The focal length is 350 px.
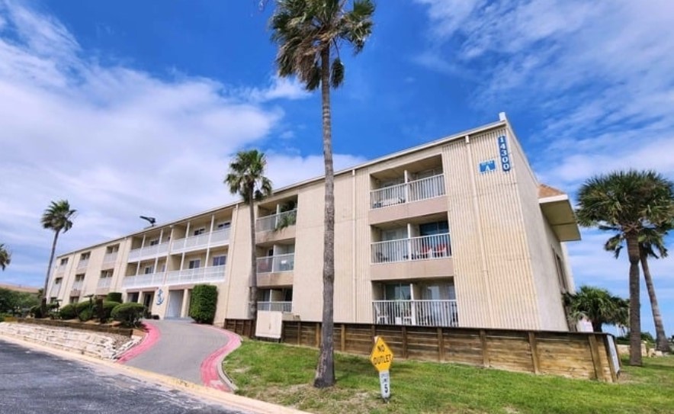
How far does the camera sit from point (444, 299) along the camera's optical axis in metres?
16.8

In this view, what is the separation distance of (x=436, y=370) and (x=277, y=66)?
1162cm

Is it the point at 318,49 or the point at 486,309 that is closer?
the point at 318,49

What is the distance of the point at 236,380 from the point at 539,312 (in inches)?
435

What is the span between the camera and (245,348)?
15.1 m

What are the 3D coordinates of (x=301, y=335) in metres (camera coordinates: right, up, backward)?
(-1.67, -6.07, -16.59)

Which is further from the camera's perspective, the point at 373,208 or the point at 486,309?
the point at 373,208

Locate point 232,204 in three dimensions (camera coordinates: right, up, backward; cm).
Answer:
(-824, 18, -2792)

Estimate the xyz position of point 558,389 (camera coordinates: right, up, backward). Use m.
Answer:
(5.55, -4.57, -8.84)

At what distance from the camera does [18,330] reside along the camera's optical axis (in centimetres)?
2444

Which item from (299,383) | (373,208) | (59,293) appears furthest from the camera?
(59,293)

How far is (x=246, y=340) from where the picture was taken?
1784cm

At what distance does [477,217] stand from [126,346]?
16.5 metres

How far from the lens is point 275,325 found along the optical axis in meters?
17.5

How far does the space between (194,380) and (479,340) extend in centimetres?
930

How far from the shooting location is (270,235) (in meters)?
24.2

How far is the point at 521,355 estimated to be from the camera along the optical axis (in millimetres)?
11234

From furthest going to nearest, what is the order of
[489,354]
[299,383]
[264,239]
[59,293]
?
[59,293] → [264,239] → [489,354] → [299,383]

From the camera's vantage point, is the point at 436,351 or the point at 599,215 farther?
the point at 599,215

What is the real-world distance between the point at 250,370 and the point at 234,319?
404 inches

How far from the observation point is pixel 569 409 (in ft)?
23.7

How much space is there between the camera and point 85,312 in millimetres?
21328

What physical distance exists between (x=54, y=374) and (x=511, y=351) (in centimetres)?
1448
